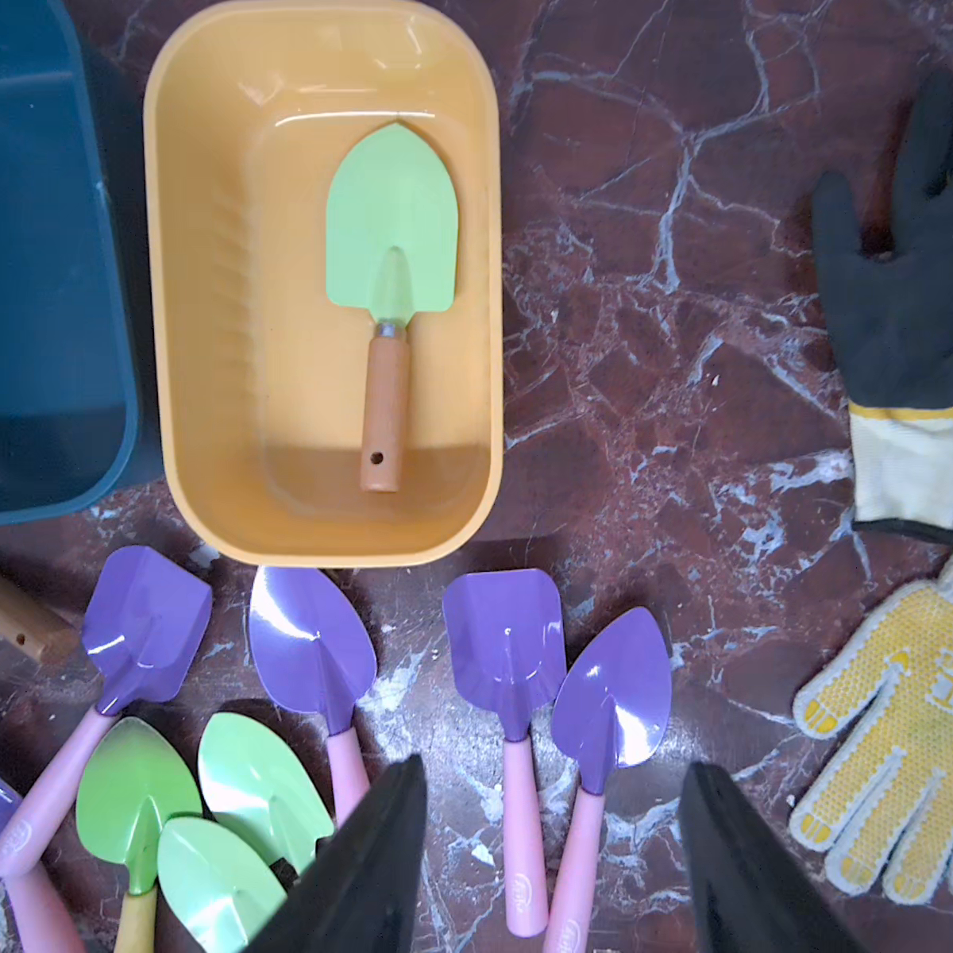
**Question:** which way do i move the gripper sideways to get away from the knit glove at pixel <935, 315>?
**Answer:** left

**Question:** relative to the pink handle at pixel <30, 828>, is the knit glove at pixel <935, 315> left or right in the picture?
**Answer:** right

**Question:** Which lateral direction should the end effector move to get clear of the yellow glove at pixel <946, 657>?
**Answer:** left

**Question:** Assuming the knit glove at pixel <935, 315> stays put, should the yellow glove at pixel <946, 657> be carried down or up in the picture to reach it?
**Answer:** up

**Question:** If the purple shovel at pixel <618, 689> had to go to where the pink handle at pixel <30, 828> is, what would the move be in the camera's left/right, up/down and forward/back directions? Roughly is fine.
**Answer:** 35 cm to the left, 7 cm down, 1 cm back

